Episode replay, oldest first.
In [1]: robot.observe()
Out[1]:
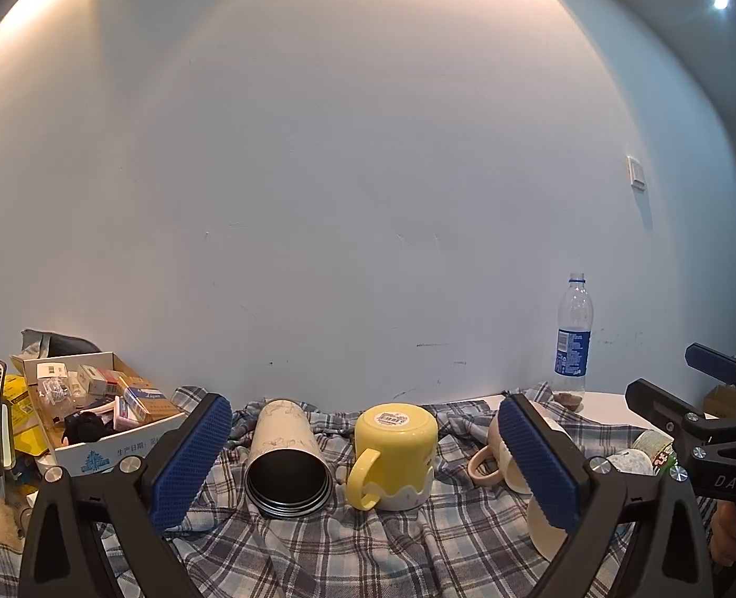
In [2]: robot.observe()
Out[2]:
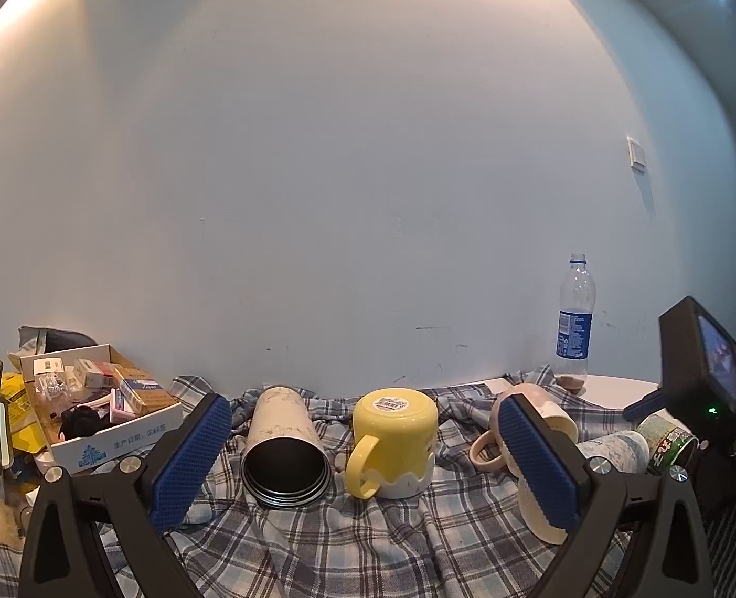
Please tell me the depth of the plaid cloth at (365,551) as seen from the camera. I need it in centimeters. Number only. 20.0
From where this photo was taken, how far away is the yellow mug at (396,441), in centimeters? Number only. 26.3
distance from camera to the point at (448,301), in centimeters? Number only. 53.2
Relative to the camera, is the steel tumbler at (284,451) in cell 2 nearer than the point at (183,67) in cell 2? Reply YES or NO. YES
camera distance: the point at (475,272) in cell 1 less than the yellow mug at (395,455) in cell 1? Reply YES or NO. NO
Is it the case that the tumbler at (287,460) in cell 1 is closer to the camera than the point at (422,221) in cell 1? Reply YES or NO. YES
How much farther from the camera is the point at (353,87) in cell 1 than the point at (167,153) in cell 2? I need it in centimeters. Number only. 6.8
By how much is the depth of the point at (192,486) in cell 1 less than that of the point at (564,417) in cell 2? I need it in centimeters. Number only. 17.8
